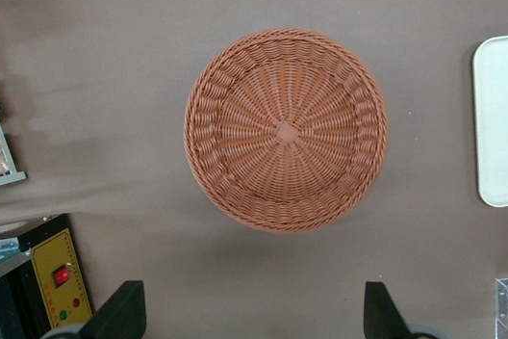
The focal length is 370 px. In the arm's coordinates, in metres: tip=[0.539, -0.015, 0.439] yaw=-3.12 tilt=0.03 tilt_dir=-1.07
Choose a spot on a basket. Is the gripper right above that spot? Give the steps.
Basket: pixel (286, 117)
Where the gripper would land: (280, 164)
Offset right in the picture ≈ 0.011 m
Offset up in the picture ≈ 0.073 m
Picture right, in the arm's axes = (cos(yaw), sin(yaw)) = (cos(-3.12), sin(-3.12)) = (-1.000, -0.022)
Picture up, in the arm's axes = (-sin(yaw), cos(yaw)) = (0.022, -1.000)
Move = offset right × picture right + offset up × picture up = 0.011 × (-1.000, -0.022) + 0.073 × (0.022, -1.000) = (-0.009, -0.073) m
Goal = tip + move = (0.539, -0.015) + (-0.009, -0.073) = (0.530, -0.088) m
Length of the move = √((-0.009)² + (-0.073)²) = 0.074 m
Lined up (within 0.02 m)? 0.074 ≥ 0.02, so no
